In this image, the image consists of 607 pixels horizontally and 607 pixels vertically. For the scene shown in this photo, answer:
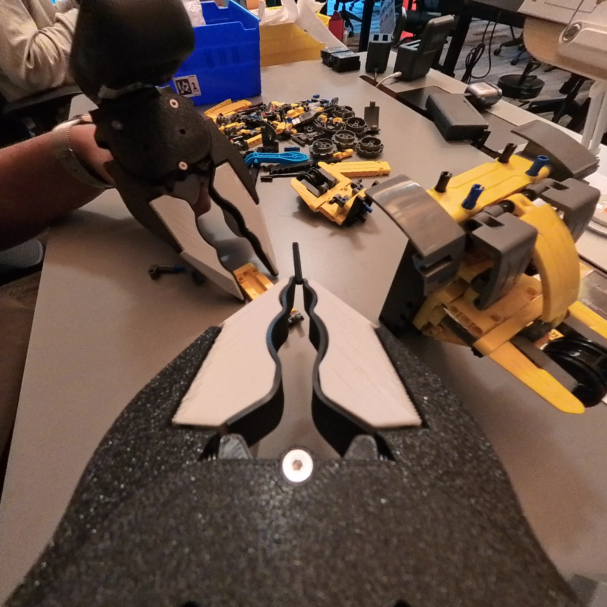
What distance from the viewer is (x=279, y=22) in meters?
0.602

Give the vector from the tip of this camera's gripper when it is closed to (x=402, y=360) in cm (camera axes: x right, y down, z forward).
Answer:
(3.2, 3.3, -7.1)

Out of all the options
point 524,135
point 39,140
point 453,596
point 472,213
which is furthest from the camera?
point 39,140

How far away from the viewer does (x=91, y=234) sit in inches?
11.41

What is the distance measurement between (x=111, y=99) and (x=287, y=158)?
0.228 meters

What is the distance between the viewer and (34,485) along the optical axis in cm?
16.0

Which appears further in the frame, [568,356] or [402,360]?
[568,356]

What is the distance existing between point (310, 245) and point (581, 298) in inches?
10.09

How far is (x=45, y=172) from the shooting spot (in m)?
0.246

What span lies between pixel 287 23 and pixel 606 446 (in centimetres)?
91.0

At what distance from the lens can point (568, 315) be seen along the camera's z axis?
13.7cm

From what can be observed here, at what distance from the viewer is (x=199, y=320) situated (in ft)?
0.740

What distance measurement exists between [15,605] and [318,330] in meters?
0.087

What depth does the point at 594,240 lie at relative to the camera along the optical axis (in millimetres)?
268

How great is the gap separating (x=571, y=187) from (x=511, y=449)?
0.519 feet

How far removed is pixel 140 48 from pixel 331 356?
0.515ft

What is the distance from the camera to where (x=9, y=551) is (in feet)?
0.469

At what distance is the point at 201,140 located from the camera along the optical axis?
197 millimetres

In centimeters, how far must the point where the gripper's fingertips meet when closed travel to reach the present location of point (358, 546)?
12.4

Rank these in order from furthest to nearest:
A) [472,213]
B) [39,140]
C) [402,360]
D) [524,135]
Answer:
[39,140]
[524,135]
[472,213]
[402,360]

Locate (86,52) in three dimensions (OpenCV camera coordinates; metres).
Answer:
(-0.108, -0.125, 0.127)

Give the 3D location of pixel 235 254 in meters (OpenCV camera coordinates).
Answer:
(-0.072, -0.052, 0.270)

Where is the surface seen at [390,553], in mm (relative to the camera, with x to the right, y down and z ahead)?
(14, 40, 41)

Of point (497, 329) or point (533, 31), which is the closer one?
point (497, 329)

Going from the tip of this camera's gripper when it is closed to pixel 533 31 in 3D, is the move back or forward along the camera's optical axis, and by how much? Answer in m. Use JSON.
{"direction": "forward", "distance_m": 0.091}

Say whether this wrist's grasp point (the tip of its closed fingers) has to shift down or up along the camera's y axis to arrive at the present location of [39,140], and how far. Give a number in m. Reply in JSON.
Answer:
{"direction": "up", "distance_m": 0.136}
